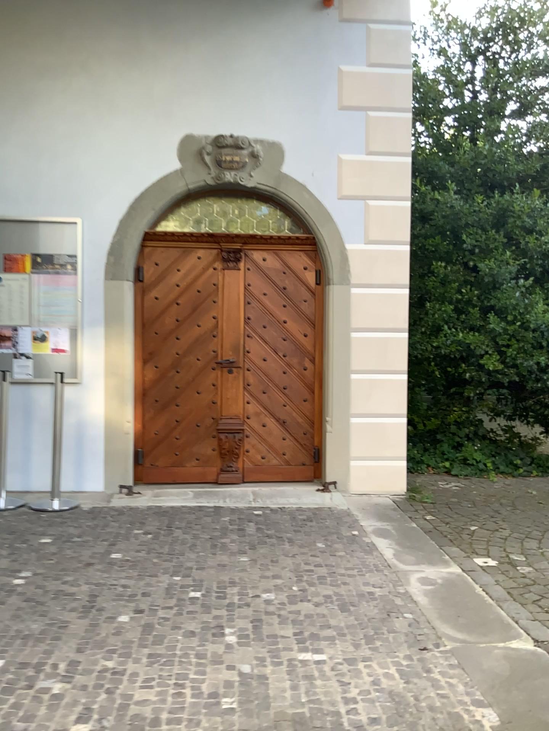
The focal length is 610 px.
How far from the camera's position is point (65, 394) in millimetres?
4660

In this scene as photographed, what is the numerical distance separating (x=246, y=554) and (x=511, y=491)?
2379mm

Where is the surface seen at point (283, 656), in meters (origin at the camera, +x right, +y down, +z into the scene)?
(0.04, 1.21, 2.45)

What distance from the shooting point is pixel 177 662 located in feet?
7.81

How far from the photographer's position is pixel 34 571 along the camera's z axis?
10.6ft

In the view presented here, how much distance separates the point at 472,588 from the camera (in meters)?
3.23

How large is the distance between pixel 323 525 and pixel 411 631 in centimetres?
151

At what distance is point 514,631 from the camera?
9.10 ft

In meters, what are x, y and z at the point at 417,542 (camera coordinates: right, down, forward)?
(0.93, 1.19, 3.92)

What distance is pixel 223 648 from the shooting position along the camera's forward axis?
8.20 feet

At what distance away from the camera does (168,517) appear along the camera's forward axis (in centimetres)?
430

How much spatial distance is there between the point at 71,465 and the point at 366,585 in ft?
8.34

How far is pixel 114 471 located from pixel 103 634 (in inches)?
93.7

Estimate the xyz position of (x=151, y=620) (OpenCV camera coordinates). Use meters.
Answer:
(-0.55, 1.18, 2.73)

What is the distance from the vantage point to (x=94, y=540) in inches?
148

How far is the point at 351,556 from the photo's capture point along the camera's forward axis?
3.63m
